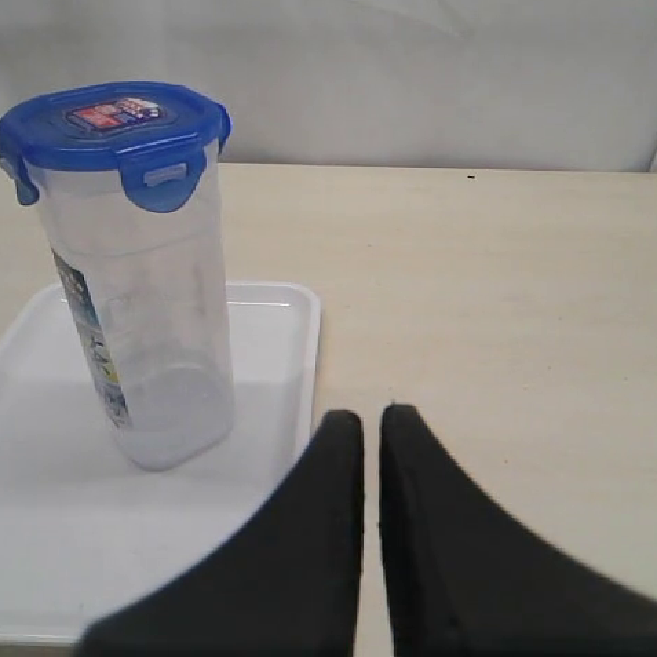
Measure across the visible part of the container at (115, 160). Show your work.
Actual size ≈ 18.8 cm
Opposite edges: (91, 87), (232, 422)
Size in pixels = √((232 − 91)² + (422 − 87)²) = 363 px
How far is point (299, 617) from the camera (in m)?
0.06
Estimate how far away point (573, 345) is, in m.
0.46
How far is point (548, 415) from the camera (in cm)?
40.2
